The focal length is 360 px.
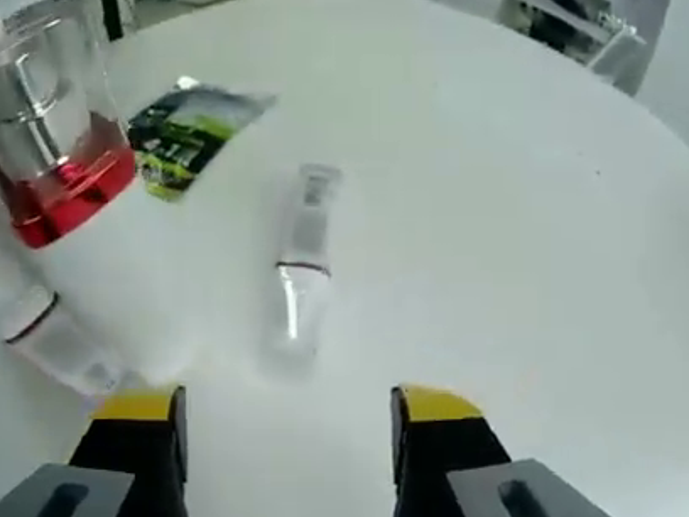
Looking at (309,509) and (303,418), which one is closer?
(309,509)

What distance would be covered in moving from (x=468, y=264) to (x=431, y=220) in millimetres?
42

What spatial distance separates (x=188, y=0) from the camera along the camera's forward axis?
2606 mm

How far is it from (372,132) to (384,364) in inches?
8.14

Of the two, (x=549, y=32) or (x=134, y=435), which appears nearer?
(x=134, y=435)

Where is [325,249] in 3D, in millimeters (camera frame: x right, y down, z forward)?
(-10, -5, 186)

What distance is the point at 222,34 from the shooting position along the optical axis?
43.4cm

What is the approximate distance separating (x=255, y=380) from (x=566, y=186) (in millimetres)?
330

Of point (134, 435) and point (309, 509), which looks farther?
point (309, 509)

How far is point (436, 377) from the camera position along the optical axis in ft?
0.60

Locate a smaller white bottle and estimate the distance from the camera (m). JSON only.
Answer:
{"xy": [10, 310], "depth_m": 0.075}

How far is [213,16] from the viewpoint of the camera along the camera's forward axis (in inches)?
19.66

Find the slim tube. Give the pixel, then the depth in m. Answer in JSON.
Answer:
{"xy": [299, 261], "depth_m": 0.180}

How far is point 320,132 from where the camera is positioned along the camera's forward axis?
0.29 meters

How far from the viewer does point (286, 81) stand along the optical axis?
0.35 metres

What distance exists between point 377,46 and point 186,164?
1.162 feet

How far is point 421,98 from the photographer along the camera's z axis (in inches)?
14.25

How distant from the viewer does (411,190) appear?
26.6 centimetres

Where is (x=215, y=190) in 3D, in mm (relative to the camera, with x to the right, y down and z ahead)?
(-91, -48, 239)

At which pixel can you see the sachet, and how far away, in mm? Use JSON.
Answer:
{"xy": [188, 129], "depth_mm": 276}
